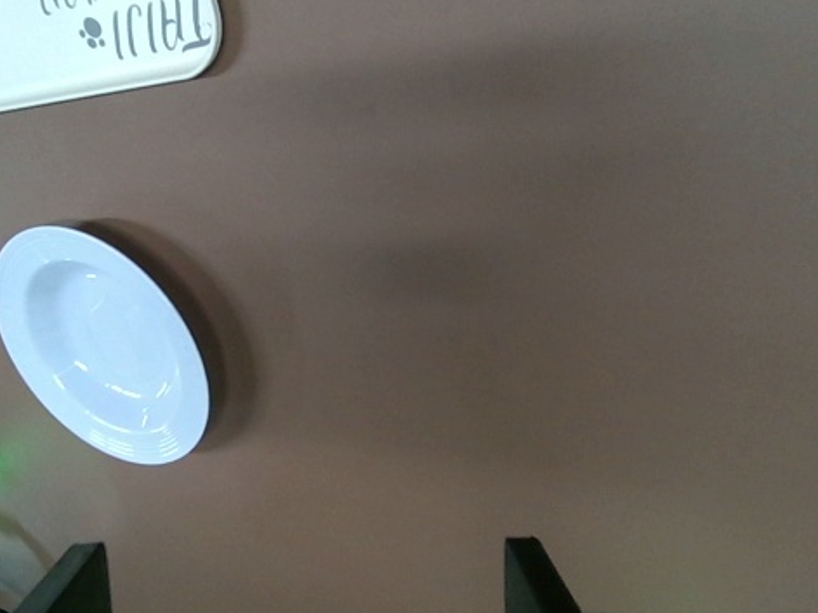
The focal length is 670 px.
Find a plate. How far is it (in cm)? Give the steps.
Position in the image: (103, 349)
Opposite edges: (3, 248), (197, 442)
Size in the image = √((197 − 3)² + (442 − 248)²) = 274 px
True size ≈ 21.5 cm
Distance = focal length × true size ÷ size in the image = 670 × 21.5 ÷ 274 = 52.6 cm
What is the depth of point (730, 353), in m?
0.36
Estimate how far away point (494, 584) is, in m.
0.51
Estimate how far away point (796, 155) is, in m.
0.30
